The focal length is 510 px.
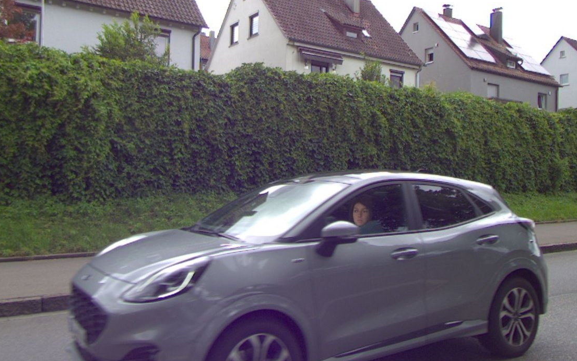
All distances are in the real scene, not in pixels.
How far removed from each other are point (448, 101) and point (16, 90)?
493 inches

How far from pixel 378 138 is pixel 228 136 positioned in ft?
15.7

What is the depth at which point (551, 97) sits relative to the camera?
41.1 meters

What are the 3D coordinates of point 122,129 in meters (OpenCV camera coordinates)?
(-3.55, -1.04, 10.67)

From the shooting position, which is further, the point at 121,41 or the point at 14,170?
the point at 121,41

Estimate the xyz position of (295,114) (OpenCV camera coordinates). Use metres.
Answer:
(0.15, -1.64, 13.26)

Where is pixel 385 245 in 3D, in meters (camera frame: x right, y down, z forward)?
(0.72, 0.47, 3.98)

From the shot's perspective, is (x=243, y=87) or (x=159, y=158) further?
(x=243, y=87)

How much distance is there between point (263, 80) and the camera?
12.8 metres

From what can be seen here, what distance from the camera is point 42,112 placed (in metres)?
9.50

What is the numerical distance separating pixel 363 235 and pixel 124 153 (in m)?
8.19

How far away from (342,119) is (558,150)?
35.4 feet

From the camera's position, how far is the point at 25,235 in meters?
8.25

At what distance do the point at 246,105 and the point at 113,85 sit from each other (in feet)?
10.9

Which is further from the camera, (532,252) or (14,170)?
(14,170)

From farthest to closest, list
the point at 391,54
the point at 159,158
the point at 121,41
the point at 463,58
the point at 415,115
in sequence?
the point at 463,58
the point at 391,54
the point at 121,41
the point at 415,115
the point at 159,158

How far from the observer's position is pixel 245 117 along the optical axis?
493 inches

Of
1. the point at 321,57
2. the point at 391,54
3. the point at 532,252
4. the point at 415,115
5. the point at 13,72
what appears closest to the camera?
the point at 532,252

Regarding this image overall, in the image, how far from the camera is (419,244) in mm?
3942

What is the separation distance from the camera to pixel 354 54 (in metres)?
29.6

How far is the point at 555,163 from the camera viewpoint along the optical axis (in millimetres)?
19390

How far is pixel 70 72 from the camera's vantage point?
9.95 meters

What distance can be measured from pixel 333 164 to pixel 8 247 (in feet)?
27.5
